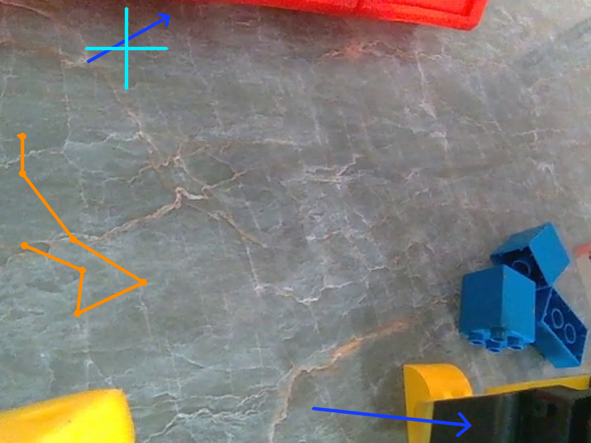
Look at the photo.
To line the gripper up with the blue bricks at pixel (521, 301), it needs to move 8.5 cm to the right.
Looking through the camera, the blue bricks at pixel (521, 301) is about 30.3 cm away.
